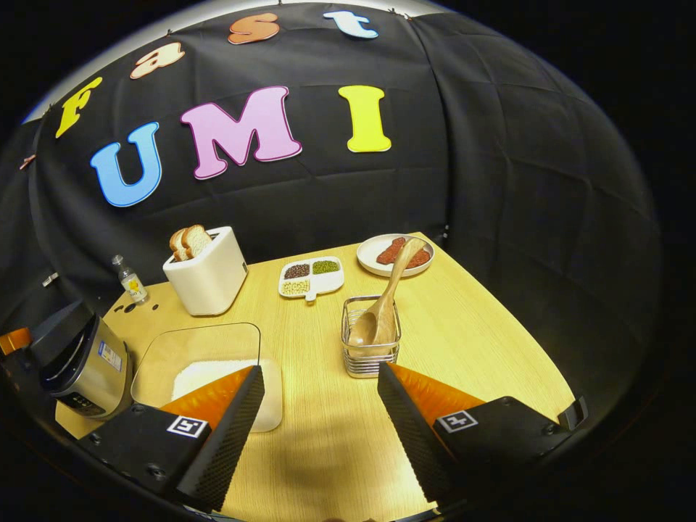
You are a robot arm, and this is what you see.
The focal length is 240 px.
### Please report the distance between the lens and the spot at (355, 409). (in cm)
26.4 centimeters

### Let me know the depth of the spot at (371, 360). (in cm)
29.9 centimeters

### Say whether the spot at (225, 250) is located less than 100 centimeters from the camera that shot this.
Yes

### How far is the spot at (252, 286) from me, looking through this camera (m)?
0.595 meters

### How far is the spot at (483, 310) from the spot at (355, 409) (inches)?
13.0 inches

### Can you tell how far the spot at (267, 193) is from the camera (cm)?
73.2 centimeters

